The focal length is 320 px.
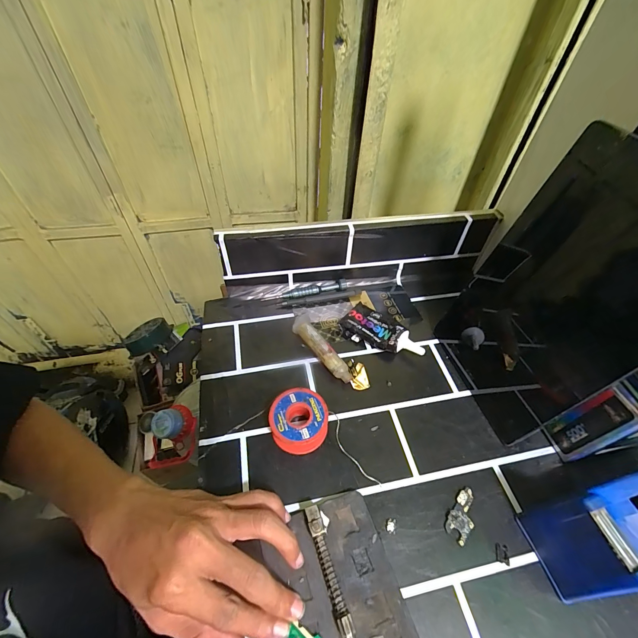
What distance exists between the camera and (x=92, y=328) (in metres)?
1.14

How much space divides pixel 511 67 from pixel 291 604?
934 mm

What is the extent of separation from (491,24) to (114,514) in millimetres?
934

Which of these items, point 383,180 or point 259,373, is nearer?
point 259,373

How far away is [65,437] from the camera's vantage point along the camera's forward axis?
0.31m

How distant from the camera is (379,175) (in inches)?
31.16

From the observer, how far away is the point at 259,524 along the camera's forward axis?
0.22m

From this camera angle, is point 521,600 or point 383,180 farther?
point 383,180

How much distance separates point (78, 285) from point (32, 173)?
1.171 ft

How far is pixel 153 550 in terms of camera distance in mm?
209

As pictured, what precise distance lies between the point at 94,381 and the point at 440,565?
120.7 centimetres

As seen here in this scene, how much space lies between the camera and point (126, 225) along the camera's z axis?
0.89 metres

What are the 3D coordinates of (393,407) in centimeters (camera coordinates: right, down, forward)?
(7.7, 9.2, 33.2)

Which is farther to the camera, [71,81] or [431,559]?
[71,81]

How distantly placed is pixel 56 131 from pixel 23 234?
322mm

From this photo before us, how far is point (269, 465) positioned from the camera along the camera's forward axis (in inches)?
11.46

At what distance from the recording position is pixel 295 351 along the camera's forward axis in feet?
1.22

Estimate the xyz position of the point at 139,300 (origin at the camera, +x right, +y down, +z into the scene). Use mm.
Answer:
(-615, -63, 1099)

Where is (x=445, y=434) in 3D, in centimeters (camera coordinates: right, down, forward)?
(12.4, 11.4, 31.5)

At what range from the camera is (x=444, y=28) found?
0.59m

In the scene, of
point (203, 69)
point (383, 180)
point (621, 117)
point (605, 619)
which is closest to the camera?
point (605, 619)

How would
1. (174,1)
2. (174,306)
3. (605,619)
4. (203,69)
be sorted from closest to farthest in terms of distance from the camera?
1. (605,619)
2. (174,1)
3. (203,69)
4. (174,306)

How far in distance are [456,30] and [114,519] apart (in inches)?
34.90
